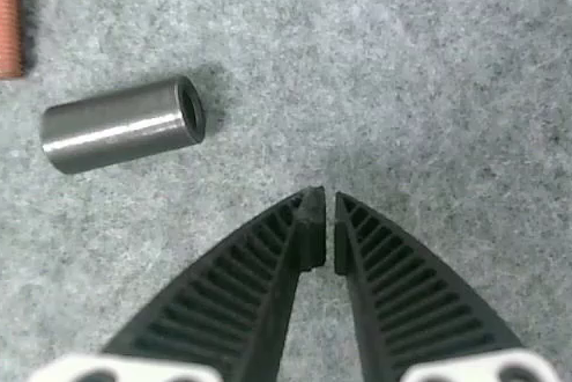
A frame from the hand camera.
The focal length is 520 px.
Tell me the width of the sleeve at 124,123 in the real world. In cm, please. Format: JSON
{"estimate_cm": 1.7}
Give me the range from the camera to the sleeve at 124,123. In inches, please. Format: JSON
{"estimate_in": 4.9}
